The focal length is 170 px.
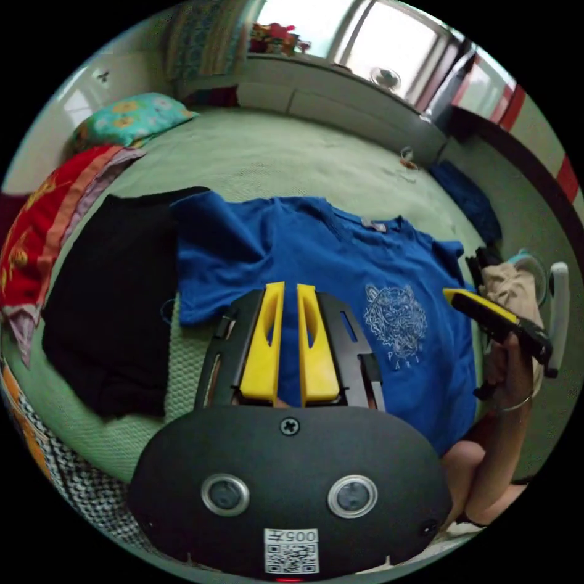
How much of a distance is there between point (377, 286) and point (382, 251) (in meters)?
0.095

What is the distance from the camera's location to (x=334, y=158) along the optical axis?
0.520 m

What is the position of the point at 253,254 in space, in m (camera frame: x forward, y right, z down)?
(0.244, -0.056, -0.055)

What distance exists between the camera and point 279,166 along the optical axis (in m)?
0.390

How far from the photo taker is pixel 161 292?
196 mm

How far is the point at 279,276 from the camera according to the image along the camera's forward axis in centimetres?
24.6

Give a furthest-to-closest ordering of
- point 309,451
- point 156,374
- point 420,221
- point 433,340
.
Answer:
1. point 420,221
2. point 433,340
3. point 156,374
4. point 309,451

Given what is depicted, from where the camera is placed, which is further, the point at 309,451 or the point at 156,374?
the point at 156,374

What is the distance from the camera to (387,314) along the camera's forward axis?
27.1 cm

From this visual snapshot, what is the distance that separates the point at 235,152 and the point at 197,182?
20.0 centimetres

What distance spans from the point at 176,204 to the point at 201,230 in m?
0.057

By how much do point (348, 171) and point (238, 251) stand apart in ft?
1.650

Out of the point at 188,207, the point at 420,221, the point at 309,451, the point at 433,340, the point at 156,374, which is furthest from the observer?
the point at 420,221

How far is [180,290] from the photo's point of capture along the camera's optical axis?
20.7cm

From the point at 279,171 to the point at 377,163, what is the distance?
0.633 meters

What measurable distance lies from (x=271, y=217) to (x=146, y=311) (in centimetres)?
24.1

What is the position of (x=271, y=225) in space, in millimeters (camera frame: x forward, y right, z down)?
(276, -34, -111)

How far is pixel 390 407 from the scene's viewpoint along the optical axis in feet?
0.668

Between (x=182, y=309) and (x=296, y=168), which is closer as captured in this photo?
(x=182, y=309)

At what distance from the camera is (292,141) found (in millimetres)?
526

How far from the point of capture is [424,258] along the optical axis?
359mm

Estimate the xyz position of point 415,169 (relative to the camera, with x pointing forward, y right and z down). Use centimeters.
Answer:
(92.0, 94.2, -94.2)

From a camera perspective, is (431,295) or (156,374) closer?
(156,374)
